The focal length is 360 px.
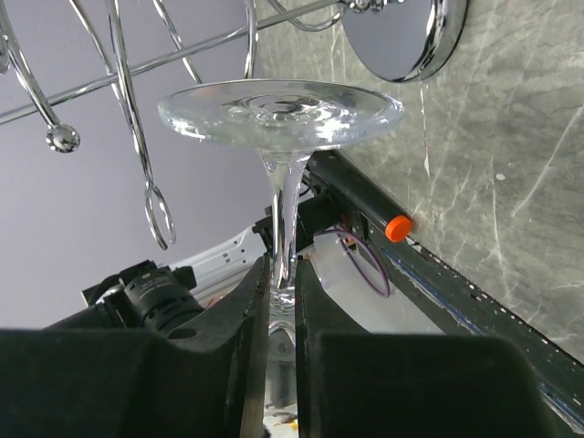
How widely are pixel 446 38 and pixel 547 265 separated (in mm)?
181

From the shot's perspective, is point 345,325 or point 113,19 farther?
point 113,19

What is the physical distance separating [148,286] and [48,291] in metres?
0.67

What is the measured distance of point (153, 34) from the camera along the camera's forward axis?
0.68 m

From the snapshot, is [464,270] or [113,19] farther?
[464,270]

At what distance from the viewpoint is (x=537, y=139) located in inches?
8.94

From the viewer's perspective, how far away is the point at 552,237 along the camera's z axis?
0.814ft

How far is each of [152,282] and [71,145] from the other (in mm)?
176

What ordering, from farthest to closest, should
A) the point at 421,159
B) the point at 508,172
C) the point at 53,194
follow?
the point at 53,194
the point at 421,159
the point at 508,172

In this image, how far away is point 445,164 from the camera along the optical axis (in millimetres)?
324

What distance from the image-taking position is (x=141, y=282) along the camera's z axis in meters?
0.32

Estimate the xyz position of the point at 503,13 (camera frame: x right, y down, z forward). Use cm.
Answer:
(12.3, -12.3, 21.3)

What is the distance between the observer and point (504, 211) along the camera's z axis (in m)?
0.28

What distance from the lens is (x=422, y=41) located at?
0.864ft

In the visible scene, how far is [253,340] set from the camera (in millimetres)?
63

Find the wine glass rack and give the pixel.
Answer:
(412,35)

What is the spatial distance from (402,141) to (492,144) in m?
0.12

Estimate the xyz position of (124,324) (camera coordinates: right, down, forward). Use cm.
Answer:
(-15.3, 9.4, 31.3)
